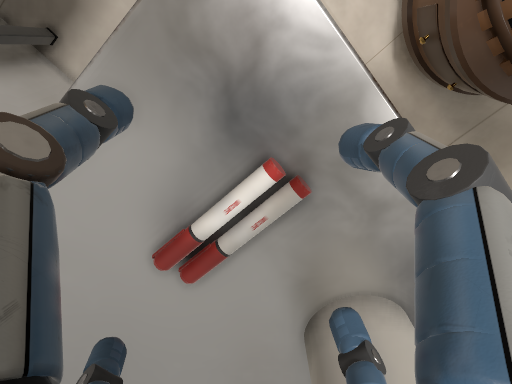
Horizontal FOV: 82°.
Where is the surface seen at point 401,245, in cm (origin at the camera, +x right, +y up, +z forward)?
(12.9, -4.7, 26.2)

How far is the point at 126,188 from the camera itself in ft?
0.777

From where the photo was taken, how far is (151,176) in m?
0.232

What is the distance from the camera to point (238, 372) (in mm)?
342

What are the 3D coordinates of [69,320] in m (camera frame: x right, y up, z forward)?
(-0.190, -0.131, 0.303)

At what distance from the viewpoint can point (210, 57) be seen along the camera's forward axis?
195 millimetres

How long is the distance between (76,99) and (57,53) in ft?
3.694

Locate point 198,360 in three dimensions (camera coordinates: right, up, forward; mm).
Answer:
(-64, -188, 332)

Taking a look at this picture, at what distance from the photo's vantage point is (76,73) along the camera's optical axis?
99.8 cm

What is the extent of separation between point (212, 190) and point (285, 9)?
135mm

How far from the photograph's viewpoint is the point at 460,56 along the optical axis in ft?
2.394

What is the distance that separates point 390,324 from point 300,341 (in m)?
0.101

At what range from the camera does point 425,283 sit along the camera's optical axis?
64 mm

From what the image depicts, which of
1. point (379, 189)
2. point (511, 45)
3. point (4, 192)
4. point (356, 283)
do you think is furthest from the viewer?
point (511, 45)

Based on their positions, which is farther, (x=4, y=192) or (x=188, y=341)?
(x=188, y=341)

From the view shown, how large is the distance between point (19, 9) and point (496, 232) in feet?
4.235

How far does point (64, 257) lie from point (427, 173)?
0.294m

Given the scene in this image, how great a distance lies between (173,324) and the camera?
306mm

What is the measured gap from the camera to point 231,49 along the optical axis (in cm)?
19.2

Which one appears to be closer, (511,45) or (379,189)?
(379,189)

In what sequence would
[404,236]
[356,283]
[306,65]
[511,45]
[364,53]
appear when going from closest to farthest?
[306,65] → [404,236] → [356,283] → [511,45] → [364,53]

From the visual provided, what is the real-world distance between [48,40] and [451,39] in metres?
1.142

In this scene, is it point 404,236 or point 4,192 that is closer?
point 4,192
